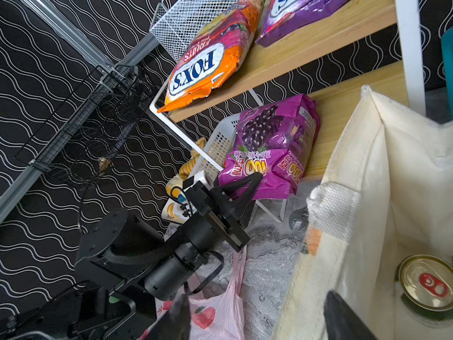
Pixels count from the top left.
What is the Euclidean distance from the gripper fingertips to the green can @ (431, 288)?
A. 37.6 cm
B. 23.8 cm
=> B.
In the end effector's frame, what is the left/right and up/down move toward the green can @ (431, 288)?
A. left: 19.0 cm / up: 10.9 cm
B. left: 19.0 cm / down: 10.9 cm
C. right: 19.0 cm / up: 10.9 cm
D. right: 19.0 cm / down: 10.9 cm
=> D.
